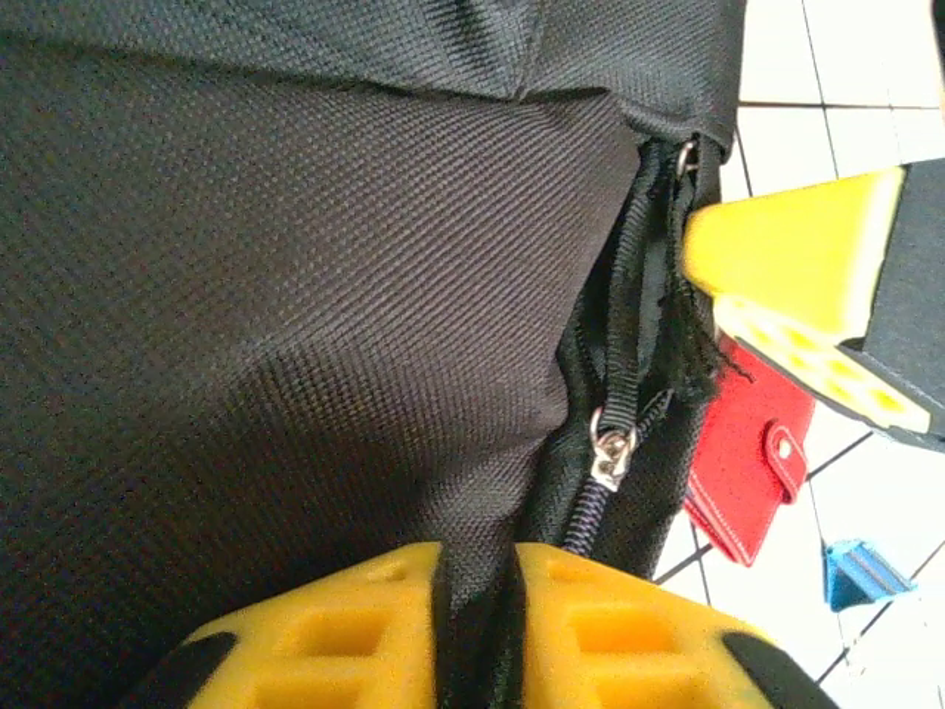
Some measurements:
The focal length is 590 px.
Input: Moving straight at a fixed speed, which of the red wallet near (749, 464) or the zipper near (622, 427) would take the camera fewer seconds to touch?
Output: the zipper
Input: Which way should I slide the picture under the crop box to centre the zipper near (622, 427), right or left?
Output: left
